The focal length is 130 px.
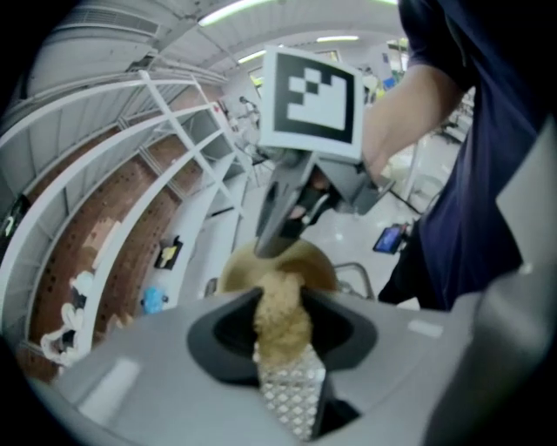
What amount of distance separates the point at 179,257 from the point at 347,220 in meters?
1.371

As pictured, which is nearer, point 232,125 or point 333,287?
point 333,287

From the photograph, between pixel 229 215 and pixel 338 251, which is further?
pixel 229 215

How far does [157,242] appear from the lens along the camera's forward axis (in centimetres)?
99.0

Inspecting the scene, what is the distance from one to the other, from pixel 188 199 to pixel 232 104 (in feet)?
11.203

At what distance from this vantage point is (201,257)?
1.218m

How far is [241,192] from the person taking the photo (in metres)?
1.751

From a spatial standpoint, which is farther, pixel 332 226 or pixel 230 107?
pixel 230 107

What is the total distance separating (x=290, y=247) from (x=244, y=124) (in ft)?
11.962

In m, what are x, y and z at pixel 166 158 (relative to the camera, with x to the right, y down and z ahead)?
(-1.351, -0.773, 1.199)

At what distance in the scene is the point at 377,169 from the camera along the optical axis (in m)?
0.118

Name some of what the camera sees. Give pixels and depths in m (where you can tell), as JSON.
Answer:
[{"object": "bowl", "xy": [305, 260], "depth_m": 0.152}, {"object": "tan fuzzy scrubber", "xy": [281, 316]}]

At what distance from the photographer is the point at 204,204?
1.056 m

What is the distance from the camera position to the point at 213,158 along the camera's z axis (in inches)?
75.15

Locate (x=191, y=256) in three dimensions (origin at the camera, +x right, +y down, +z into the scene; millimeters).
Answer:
(-974, 386, 1274)

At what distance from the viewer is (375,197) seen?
0.129 m

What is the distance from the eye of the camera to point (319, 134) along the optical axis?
0.256ft

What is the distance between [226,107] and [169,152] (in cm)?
271.8
